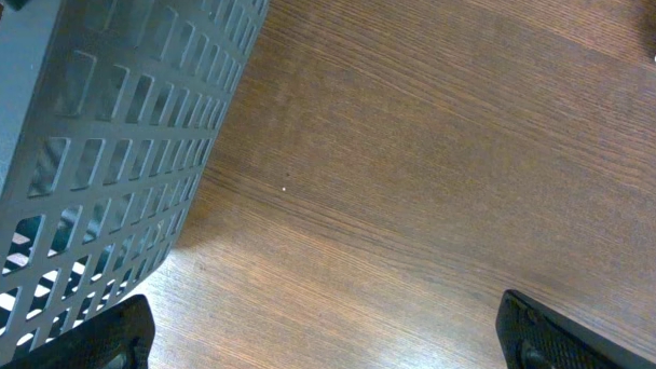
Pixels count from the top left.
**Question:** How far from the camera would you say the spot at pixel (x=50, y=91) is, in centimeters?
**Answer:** 12.3 centimeters

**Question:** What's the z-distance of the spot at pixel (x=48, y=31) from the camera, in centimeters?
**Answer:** 11.2 centimeters

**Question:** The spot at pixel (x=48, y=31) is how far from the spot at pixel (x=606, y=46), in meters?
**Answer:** 0.434 meters

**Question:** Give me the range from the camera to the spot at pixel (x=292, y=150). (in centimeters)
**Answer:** 37.2 centimeters

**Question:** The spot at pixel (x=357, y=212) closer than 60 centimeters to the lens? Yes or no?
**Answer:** yes

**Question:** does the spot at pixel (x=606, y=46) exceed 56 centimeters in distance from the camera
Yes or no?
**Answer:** no

